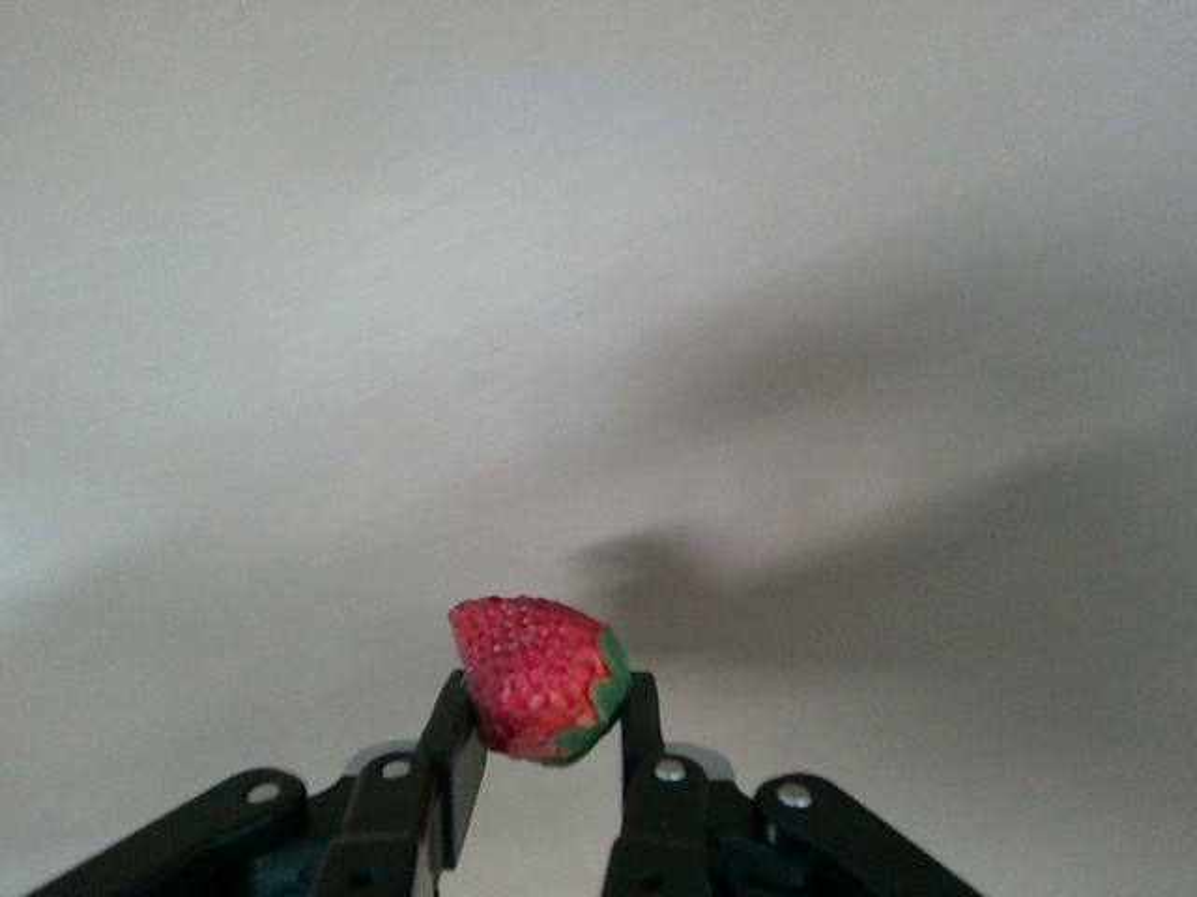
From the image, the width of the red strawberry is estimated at 0.031m.
